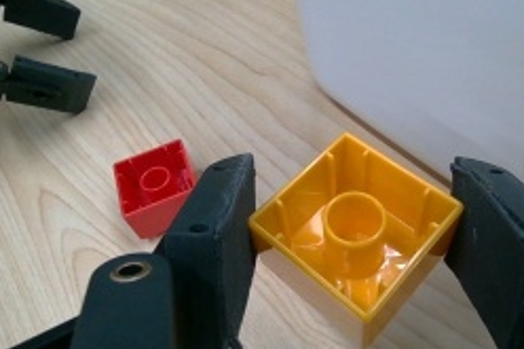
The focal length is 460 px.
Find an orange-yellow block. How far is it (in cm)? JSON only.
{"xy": [362, 271], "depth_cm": 9.7}
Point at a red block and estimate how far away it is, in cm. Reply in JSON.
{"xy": [153, 176], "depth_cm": 20.0}
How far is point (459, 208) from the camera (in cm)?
9.6
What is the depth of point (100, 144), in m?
0.243
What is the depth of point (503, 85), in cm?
13.3
